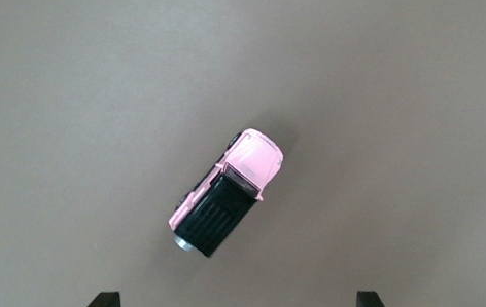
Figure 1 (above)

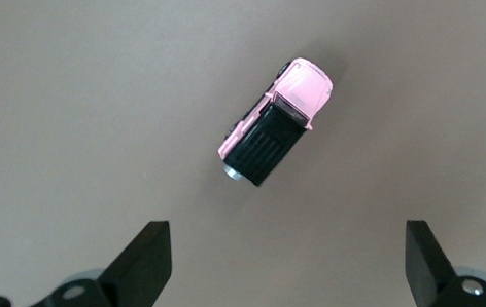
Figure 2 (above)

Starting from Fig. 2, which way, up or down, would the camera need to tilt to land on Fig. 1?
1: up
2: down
1
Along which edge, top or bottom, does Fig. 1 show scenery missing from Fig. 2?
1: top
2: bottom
1
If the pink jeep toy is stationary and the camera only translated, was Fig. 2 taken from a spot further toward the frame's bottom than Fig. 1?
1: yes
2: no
1
